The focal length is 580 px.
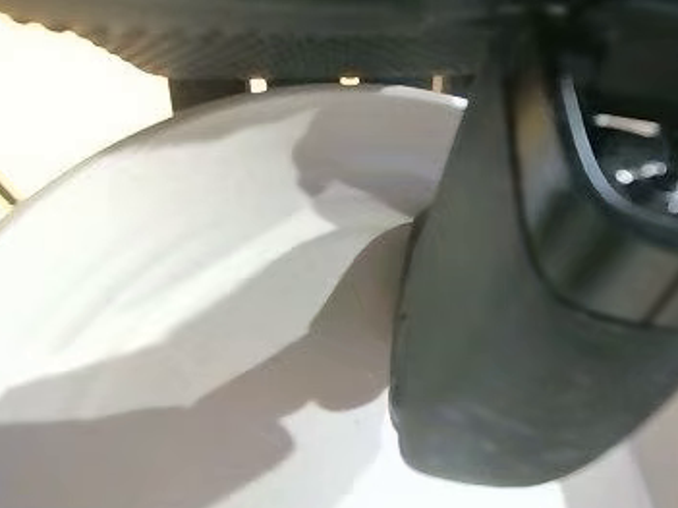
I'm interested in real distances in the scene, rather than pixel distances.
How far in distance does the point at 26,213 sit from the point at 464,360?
0.06 m

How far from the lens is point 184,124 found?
8.6cm

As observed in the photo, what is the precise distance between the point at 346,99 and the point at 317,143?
0.01 m

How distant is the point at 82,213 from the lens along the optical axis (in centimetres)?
8.7

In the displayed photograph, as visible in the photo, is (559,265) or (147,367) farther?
(147,367)

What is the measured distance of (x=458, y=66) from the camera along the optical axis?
0.07 meters

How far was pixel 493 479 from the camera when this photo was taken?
93 millimetres

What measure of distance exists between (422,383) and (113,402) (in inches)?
2.15

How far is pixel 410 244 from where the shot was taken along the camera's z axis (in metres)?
0.11

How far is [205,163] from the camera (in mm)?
91

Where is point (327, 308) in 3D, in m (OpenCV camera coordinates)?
(-0.002, 0.011, 0.115)

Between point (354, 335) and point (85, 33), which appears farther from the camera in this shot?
point (354, 335)

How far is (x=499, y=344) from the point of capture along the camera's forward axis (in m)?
0.07

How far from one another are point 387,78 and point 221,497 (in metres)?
0.08

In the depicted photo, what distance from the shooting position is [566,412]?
7.1 centimetres

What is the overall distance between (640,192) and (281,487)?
9.0 centimetres

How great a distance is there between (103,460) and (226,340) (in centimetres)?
2.8

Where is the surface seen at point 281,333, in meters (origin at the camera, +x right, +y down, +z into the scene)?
(-0.011, 0.015, 0.114)

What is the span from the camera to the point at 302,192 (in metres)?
0.10

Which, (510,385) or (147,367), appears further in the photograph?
(147,367)

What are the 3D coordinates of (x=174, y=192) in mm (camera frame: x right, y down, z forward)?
(-25, -10, 93)
